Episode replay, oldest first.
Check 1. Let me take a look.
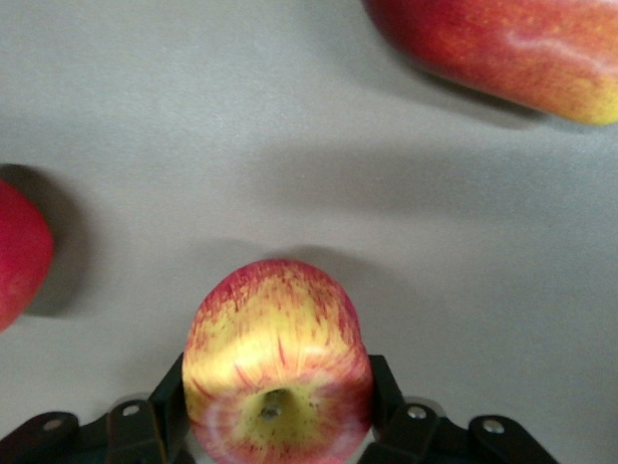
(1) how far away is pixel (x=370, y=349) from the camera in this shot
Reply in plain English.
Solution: Roughly 203 millimetres.
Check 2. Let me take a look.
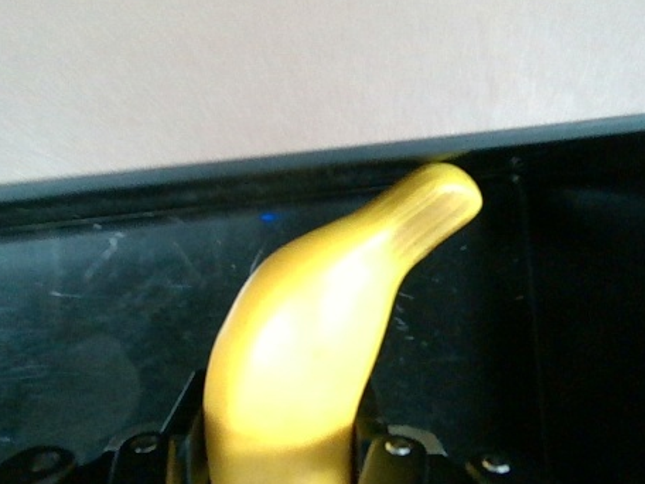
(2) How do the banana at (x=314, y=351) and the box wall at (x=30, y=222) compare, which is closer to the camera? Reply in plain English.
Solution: Pretty sure it's the banana.
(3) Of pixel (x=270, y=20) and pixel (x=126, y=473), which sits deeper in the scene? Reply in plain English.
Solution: Pixel (x=270, y=20) is further away.
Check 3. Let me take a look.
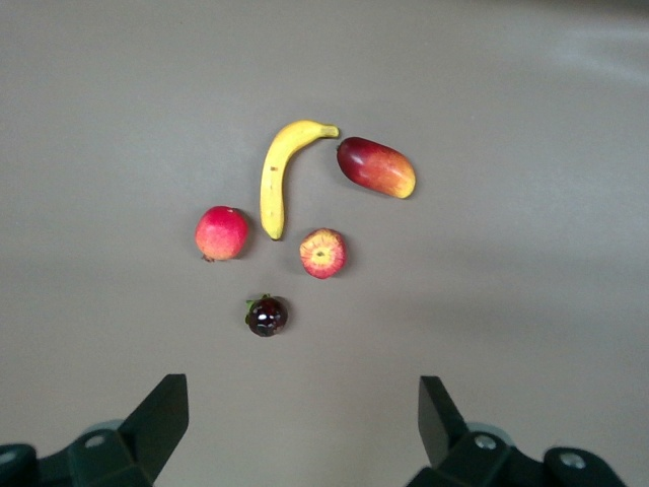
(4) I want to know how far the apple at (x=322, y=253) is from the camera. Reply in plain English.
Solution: Close to 554 millimetres.
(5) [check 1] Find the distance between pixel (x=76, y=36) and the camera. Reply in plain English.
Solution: About 175 millimetres.
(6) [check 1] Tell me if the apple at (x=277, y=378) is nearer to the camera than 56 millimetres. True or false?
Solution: False
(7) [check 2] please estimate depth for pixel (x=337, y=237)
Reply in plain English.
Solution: Roughly 131 millimetres from the viewpoint.
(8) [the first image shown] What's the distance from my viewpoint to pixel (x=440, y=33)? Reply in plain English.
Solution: Maybe 127 millimetres.
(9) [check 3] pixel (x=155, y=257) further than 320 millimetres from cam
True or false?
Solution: True
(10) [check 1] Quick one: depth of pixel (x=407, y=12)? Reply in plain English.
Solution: Depth: 128 millimetres.
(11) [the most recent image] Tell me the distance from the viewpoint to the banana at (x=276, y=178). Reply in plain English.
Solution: The banana at (x=276, y=178) sits about 578 millimetres away.
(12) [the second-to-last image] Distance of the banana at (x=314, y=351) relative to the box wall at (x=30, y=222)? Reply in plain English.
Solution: I get 139 millimetres.
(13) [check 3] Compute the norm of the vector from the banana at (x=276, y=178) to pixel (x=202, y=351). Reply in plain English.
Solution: About 313 millimetres apart.
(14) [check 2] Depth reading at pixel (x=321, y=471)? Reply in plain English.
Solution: About 128 millimetres.
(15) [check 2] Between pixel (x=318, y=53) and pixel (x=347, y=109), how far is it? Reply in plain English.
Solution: ~25 millimetres
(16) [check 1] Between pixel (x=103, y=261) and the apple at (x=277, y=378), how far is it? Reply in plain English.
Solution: They're about 130 millimetres apart.
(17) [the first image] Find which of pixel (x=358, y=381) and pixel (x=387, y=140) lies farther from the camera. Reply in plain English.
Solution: That would be pixel (x=387, y=140).
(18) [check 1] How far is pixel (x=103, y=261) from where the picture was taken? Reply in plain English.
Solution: 198 millimetres from the camera.
